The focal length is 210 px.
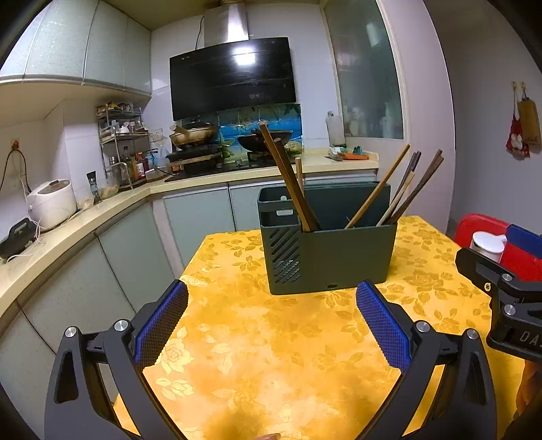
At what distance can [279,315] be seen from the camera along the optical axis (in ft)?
0.960

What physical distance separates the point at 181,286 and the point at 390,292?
327 millimetres

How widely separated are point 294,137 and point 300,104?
0.256 m

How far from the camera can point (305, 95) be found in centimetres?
127.6

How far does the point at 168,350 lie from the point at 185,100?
56.52 inches

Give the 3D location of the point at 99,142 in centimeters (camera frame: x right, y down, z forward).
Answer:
(-106.8, -51.8, 90.0)

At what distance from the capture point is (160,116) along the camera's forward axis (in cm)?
128.7

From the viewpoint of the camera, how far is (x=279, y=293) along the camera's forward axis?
335mm

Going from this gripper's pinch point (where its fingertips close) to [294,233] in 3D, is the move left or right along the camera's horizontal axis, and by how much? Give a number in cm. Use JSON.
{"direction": "right", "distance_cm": 3.4}

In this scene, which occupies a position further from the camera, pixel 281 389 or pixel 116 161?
pixel 116 161

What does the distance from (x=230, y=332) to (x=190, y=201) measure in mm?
847

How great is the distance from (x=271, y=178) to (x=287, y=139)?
0.332 metres

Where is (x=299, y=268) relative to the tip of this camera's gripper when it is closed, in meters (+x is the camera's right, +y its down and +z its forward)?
(0.045, 0.032, 0.182)

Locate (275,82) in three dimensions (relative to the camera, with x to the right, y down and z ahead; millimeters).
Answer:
(35, -929, 1131)

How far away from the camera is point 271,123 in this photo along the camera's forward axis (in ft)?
4.453

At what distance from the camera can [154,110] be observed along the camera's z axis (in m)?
1.260

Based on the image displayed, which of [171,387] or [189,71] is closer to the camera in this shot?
[171,387]

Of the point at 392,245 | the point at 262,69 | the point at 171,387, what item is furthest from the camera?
the point at 262,69

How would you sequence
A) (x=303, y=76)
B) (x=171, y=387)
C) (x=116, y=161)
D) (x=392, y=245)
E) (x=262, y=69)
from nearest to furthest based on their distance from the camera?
(x=171, y=387), (x=392, y=245), (x=116, y=161), (x=262, y=69), (x=303, y=76)

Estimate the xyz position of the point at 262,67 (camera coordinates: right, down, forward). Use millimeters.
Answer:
(-54, -1033, 1081)

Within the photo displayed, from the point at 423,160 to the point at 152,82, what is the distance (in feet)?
6.059

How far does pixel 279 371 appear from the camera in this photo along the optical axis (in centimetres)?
20.4

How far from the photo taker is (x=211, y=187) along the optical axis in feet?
3.188

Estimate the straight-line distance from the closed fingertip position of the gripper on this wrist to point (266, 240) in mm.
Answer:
166

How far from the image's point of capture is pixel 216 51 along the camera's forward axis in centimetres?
101.0

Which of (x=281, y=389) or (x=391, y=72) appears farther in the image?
(x=391, y=72)

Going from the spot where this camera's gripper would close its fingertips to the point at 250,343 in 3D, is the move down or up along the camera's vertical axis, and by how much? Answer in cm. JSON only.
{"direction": "down", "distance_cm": 12.4}
